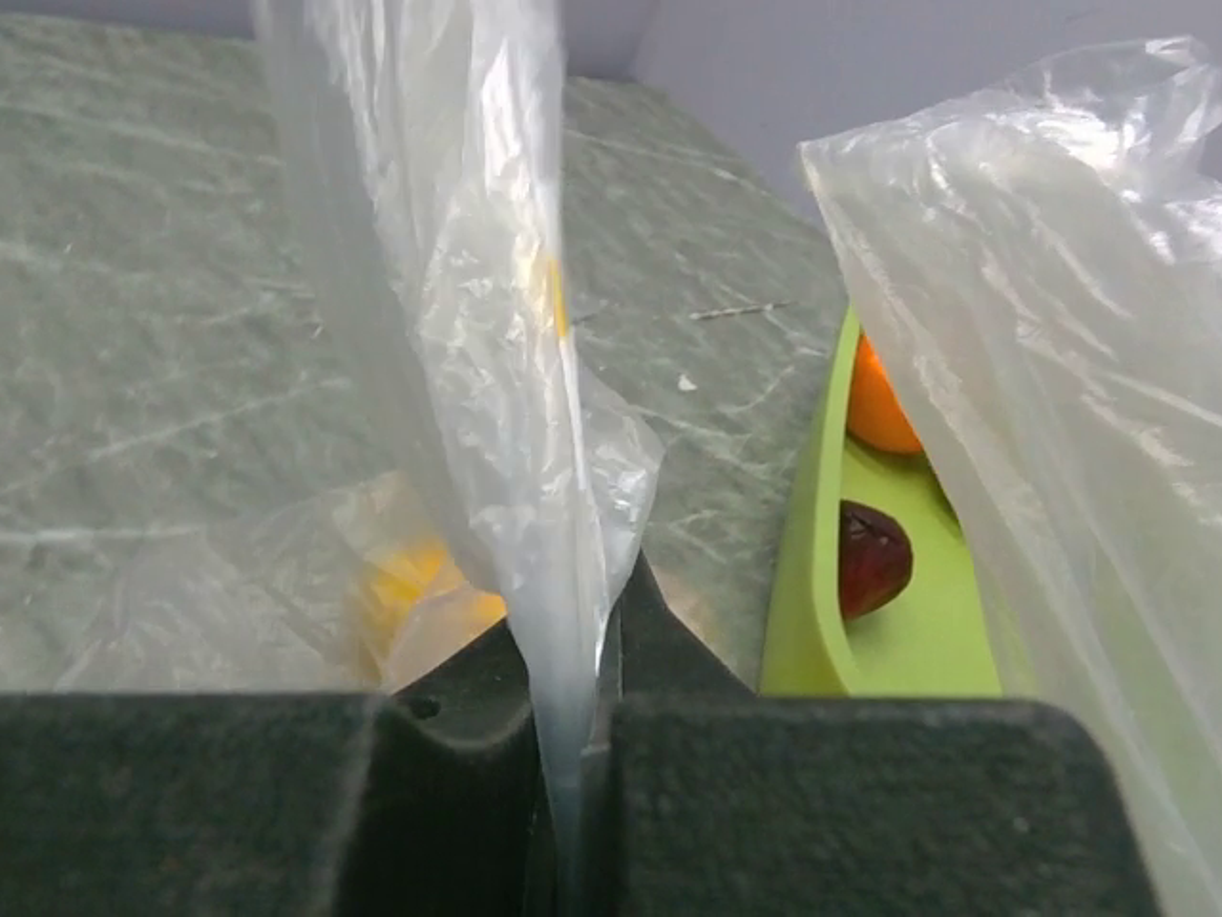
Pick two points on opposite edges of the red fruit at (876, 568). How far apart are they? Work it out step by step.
Actual size ≈ 3.9 cm
Edge pixels: (876, 511), (876, 608)
Size in the image = 608 - 511 = 97 px
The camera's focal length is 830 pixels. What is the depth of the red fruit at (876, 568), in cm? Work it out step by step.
Distance from the camera = focal length · actual size / size in the image = 830 · 3.9 / 97 = 33.4 cm
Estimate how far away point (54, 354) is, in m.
0.284
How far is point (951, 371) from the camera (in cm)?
13.5
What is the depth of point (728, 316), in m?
0.504
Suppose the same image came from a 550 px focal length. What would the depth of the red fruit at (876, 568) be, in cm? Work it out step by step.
Distance from the camera = focal length · actual size / size in the image = 550 · 3.9 / 97 = 22.1 cm
